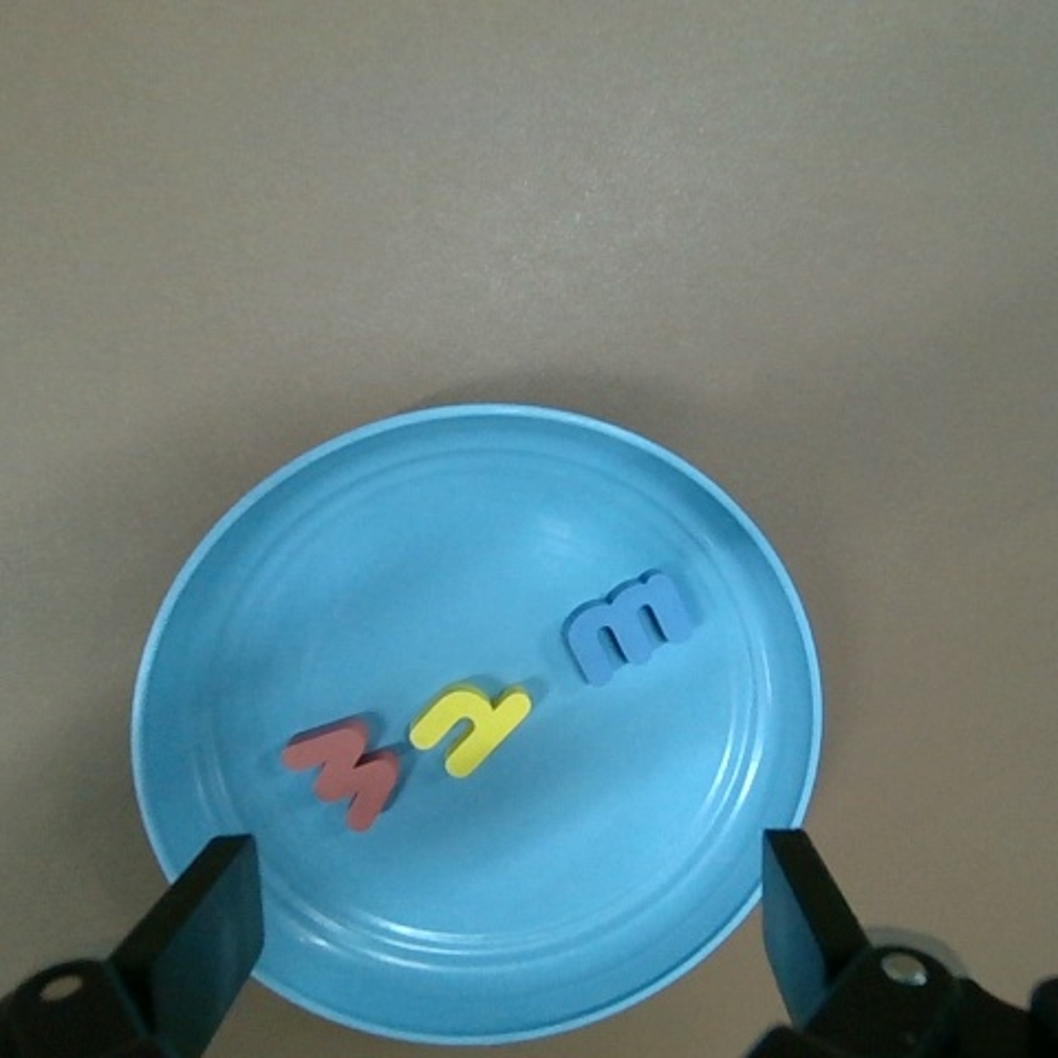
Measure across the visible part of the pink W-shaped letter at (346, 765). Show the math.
True size ≈ 3.2 cm
Endpoints: (311, 729), (384, 803)
Apparent size = √((384 - 311)² + (803 - 729)²) = 104 px
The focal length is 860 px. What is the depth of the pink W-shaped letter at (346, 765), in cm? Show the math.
Depth = focal length · true size / apparent size = 860 · 3.2 / 104 = 26.5 cm
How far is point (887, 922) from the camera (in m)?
0.30
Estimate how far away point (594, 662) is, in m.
0.26
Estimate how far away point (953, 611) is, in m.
0.28
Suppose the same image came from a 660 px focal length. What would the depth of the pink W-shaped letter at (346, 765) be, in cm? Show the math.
Depth = focal length · true size / apparent size = 660 · 3.2 / 104 = 20.3 cm
